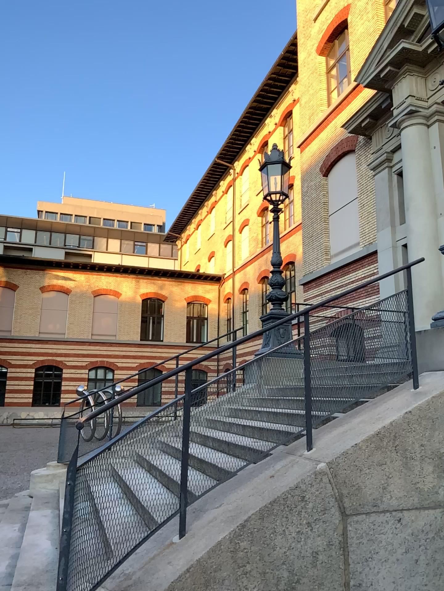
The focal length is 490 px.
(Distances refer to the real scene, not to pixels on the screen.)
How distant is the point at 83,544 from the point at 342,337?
2280 mm

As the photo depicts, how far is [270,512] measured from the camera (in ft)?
9.53

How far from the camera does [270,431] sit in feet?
10.9

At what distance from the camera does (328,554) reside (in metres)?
3.02

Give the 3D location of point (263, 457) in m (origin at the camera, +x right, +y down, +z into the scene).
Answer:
(0.29, 1.17, 3.40)

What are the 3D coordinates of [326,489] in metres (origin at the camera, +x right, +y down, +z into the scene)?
(0.66, 1.27, 3.11)

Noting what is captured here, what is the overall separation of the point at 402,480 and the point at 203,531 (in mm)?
1422

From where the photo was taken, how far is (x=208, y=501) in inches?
124

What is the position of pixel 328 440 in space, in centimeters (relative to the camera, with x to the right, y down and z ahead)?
(74, 105, 338)

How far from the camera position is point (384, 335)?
12.9 ft

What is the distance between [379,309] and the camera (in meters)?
3.94

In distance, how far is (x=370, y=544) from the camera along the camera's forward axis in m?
3.14

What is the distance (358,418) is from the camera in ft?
11.8

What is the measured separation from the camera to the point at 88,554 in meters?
2.35
